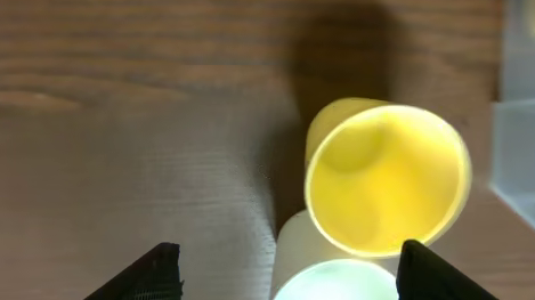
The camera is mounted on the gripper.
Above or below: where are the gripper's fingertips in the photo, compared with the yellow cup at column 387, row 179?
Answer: Below.
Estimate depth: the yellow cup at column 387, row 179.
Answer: 23.1 cm.
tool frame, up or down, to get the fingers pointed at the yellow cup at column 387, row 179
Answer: Down.
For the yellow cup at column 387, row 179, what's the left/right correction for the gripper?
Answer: Right: 6.7 cm.
